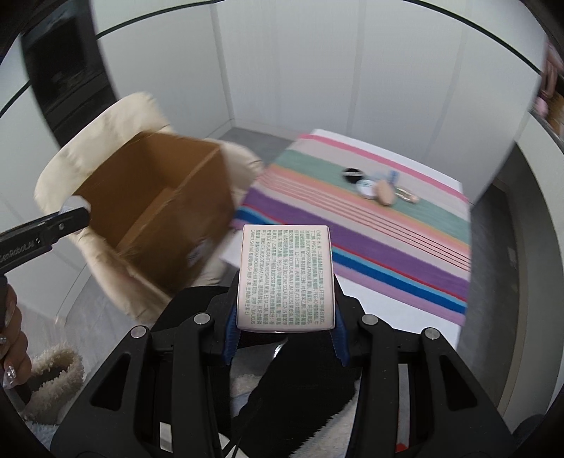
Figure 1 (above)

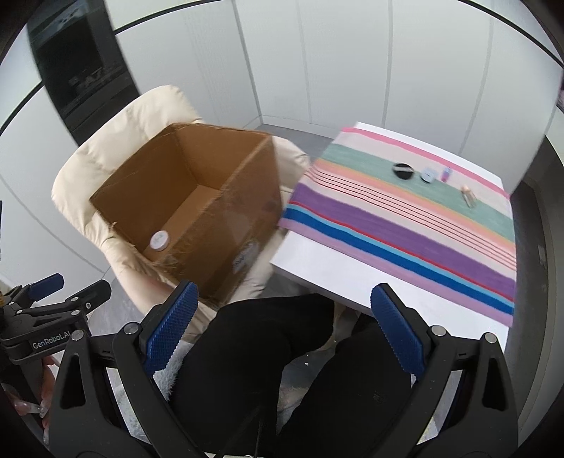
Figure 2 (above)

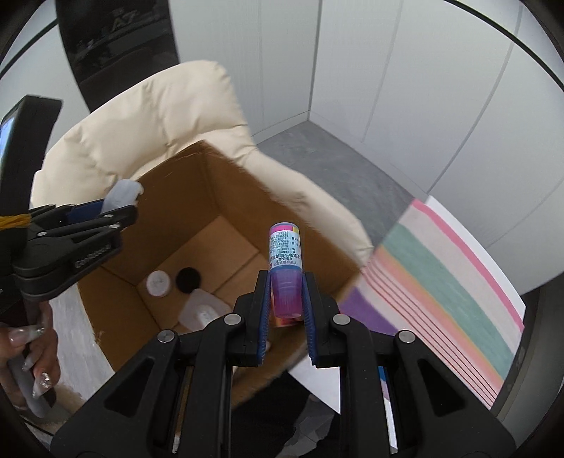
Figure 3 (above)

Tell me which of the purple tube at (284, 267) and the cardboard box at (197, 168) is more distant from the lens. The cardboard box
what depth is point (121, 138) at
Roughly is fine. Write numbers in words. Thirteen inches
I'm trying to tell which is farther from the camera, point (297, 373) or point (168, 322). Point (168, 322)
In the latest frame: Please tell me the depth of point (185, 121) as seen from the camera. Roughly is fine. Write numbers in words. Fifteen inches
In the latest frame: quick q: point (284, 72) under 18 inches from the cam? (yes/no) No
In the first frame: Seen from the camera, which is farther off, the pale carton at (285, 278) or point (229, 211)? Point (229, 211)
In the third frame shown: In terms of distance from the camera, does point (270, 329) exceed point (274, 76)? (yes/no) No
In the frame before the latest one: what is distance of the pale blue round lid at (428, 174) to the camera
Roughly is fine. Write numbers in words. Eighteen inches
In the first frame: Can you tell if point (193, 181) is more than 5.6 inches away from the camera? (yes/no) Yes
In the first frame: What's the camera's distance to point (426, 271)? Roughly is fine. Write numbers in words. Sixteen inches
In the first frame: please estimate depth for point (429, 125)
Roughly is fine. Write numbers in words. Thirty-three inches
